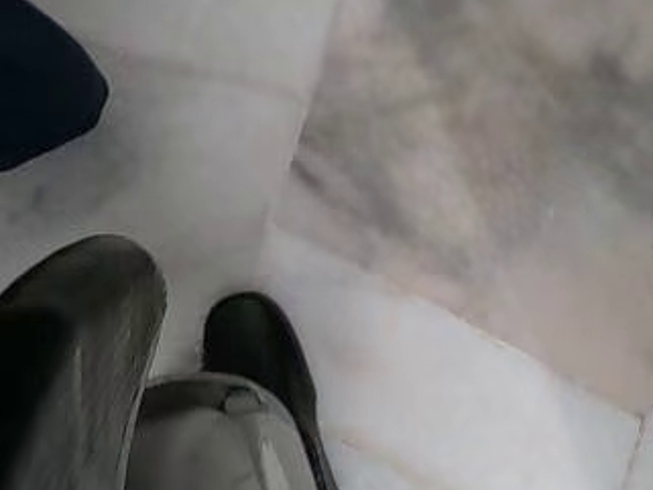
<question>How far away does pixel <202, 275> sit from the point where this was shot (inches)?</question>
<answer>24.3</answer>
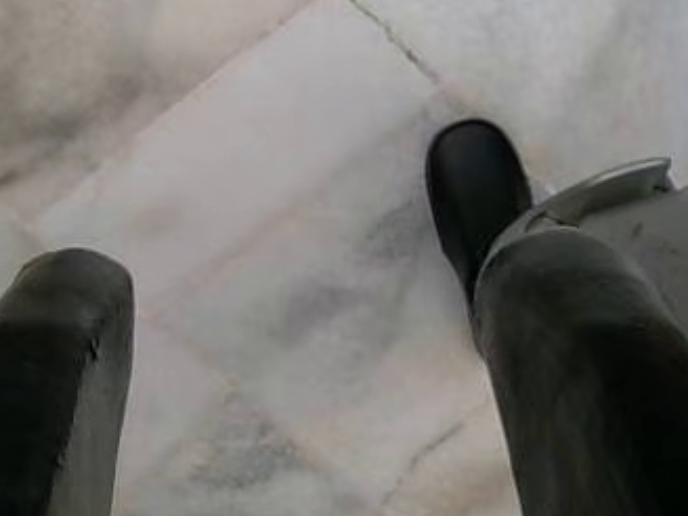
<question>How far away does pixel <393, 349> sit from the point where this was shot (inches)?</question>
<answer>26.3</answer>
